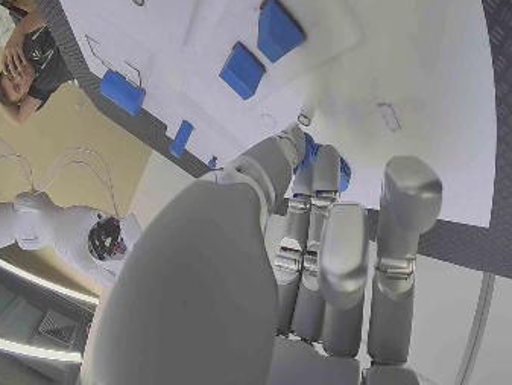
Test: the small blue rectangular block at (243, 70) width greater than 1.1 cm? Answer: Yes
